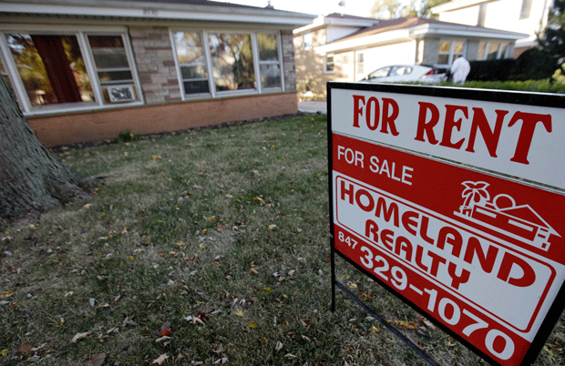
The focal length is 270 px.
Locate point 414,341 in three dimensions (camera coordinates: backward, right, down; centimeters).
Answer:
(-202, 99, 119)

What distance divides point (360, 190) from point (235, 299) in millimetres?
1615

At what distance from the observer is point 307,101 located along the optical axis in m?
17.5

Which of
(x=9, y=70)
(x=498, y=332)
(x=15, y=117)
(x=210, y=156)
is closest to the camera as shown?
(x=498, y=332)

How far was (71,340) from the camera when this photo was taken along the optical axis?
2189mm

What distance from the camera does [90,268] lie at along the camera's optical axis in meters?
2.97

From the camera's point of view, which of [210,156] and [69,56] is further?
[69,56]

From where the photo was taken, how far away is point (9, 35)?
7520mm

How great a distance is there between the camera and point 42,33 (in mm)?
7684

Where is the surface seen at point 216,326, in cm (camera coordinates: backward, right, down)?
(-225, -55, 120)

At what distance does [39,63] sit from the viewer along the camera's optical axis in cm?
832

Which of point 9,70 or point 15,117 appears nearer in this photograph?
point 15,117

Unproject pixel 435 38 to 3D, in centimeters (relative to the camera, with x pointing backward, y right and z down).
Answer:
(-1609, 911, -862)

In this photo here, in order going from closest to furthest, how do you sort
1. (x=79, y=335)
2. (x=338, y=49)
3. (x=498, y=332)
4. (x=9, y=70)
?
1. (x=498, y=332)
2. (x=79, y=335)
3. (x=9, y=70)
4. (x=338, y=49)

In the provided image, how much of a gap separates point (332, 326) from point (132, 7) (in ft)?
31.1

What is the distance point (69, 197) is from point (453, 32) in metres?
19.8

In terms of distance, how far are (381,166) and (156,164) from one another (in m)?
5.62

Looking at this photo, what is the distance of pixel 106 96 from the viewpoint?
8.80m

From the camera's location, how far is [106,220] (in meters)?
3.88

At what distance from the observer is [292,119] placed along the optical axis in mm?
10305

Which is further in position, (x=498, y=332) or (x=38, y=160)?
(x=38, y=160)

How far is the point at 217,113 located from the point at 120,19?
12.7ft

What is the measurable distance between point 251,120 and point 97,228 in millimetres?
7865
